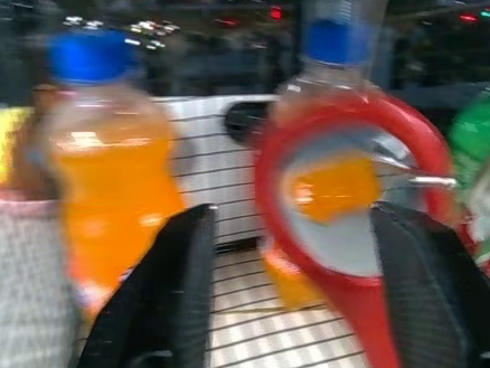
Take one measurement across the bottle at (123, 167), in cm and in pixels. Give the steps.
Physical span ≈ 4.8 cm
Edges: (58, 180), (168, 159)
Apparent span = √((168 − 58)² + (180 − 159)²) = 112 px
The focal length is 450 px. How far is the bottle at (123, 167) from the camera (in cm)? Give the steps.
Distance = focal length × physical span ÷ apparent span = 450 × 4.8 ÷ 112 = 19.3 cm
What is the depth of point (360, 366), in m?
0.24
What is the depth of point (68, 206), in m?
0.20
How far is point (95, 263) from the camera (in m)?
0.20
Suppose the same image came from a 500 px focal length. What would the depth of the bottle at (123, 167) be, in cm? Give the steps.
Distance = focal length × physical span ÷ apparent span = 500 × 4.8 ÷ 112 = 21.4 cm
